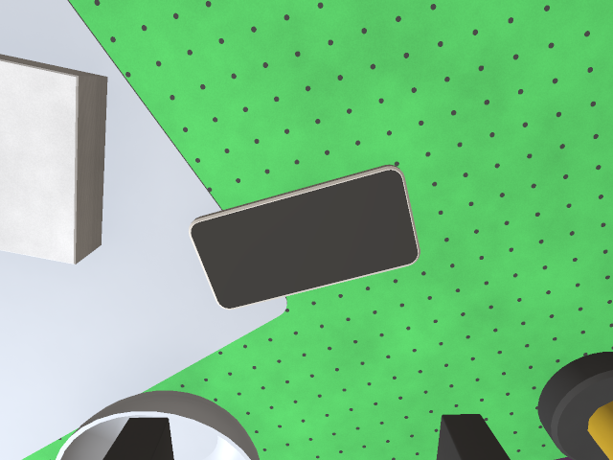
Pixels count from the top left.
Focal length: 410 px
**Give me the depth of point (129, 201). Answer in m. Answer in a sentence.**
It's 0.269 m away.

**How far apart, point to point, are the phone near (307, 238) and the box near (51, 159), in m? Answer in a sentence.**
They're about 0.153 m apart.

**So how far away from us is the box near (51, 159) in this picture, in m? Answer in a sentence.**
That's 0.226 m.

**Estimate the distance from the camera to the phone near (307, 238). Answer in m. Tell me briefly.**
0.266 m or so.

